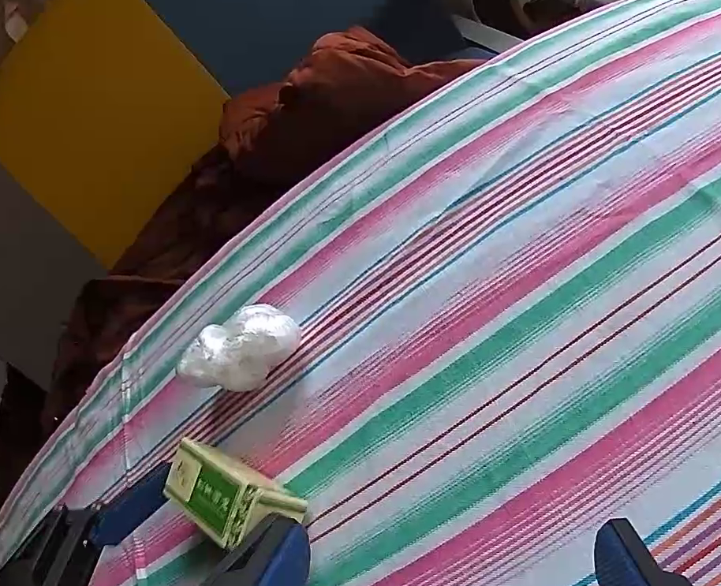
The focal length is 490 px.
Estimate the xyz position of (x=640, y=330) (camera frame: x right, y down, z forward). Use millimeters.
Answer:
(104, 11, 160)

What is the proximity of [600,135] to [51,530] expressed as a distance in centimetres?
33.8

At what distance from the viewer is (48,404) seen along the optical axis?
614 mm

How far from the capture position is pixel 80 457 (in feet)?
1.113

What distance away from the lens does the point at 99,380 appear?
1.265ft

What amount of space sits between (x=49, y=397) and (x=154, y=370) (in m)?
0.444

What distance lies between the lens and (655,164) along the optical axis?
19.6 centimetres

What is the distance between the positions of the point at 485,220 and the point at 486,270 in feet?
0.104

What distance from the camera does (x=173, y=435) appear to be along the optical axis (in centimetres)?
27.6

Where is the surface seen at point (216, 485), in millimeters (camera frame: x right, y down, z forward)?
(-66, 81, 195)

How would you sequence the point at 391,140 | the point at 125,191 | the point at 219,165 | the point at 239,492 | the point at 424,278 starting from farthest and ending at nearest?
the point at 125,191 → the point at 219,165 → the point at 391,140 → the point at 424,278 → the point at 239,492

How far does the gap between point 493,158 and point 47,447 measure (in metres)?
0.469

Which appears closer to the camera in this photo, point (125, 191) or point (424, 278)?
point (424, 278)

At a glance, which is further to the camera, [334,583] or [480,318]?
[480,318]

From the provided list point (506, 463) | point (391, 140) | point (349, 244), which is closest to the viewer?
point (506, 463)

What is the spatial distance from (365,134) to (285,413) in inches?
8.66

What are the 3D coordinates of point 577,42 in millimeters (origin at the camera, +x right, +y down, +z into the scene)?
(137, -182, 282)

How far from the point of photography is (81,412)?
37.5 cm

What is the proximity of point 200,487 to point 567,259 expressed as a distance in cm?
19.2

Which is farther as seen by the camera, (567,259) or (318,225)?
(318,225)

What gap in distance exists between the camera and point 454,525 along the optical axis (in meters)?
0.159

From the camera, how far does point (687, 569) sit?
0.106 m

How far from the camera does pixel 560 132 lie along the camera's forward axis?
0.784ft
